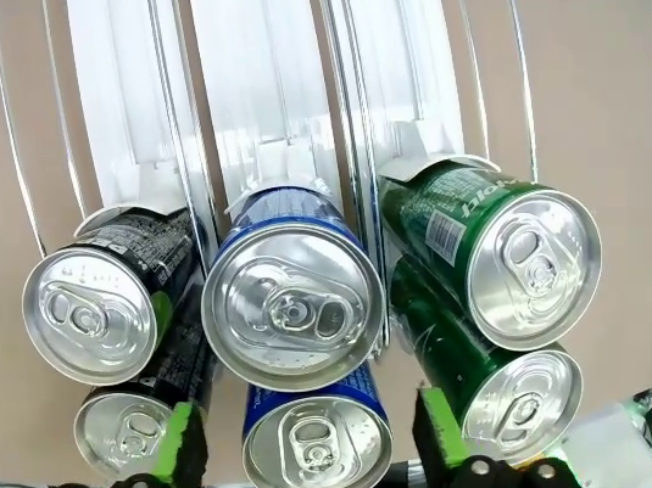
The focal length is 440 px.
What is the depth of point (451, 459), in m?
0.11
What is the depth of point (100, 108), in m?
0.23
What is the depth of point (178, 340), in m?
0.19
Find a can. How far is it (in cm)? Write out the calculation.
Position in the image: (317, 446)
Edges: (242, 455), (388, 427)
Span in the image = sqrt((388 - 242)**2 + (455 - 427)**2) = 149 px
Actual span ~ 4.9 cm
Distance = focal length * actual span / span in the image = 440 * 4.9 / 149 = 14.5 cm
